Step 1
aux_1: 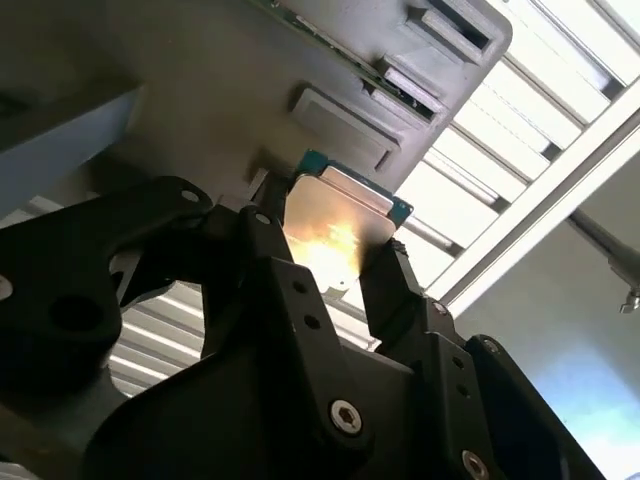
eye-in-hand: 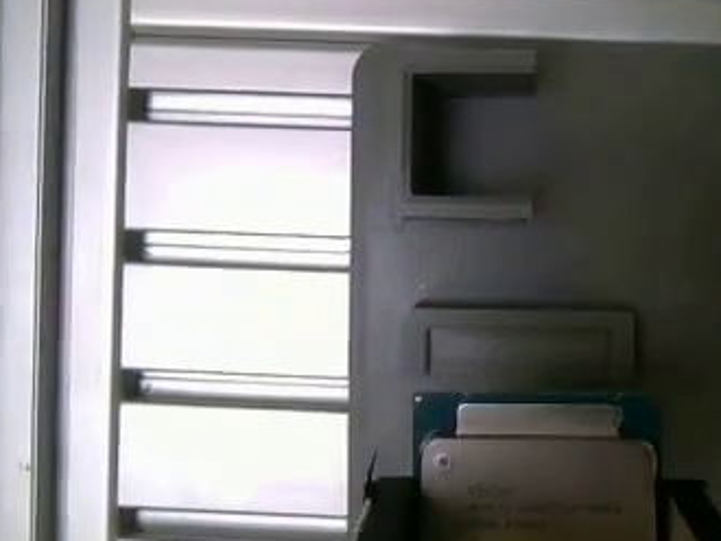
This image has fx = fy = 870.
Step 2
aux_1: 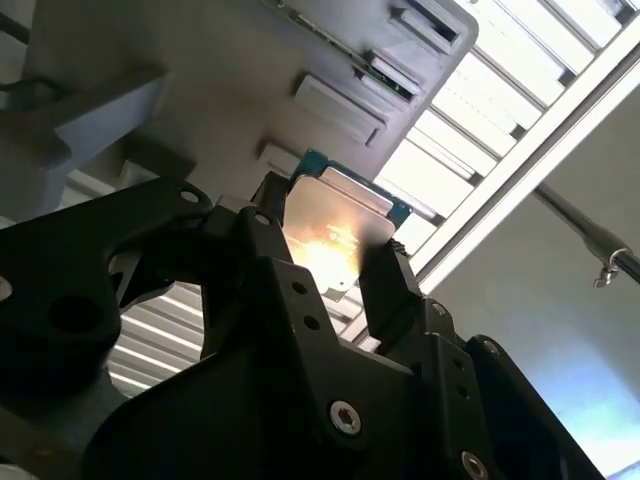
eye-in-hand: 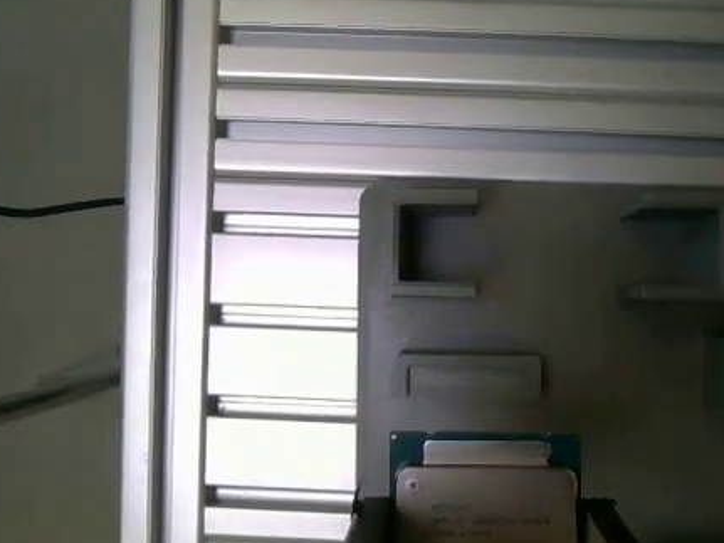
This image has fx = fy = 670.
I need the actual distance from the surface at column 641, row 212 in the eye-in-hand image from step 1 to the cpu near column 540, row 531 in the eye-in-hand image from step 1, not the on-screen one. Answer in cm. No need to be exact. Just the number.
11
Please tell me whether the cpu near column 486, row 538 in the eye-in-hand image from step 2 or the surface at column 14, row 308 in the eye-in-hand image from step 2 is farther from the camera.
surface at column 14, row 308 in the eye-in-hand image from step 2
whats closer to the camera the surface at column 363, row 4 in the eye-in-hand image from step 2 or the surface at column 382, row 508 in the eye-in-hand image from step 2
surface at column 382, row 508 in the eye-in-hand image from step 2
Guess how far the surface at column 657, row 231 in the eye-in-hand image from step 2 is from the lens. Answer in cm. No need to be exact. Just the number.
27
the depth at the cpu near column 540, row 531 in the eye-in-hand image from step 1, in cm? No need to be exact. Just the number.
15
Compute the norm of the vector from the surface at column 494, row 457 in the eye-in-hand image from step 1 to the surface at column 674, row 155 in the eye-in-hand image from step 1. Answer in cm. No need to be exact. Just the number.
11
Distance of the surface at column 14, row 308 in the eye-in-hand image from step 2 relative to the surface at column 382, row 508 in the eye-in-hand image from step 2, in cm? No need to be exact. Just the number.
120
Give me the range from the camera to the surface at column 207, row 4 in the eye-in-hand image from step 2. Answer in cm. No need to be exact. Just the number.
30
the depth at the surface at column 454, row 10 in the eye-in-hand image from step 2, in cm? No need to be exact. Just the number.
29
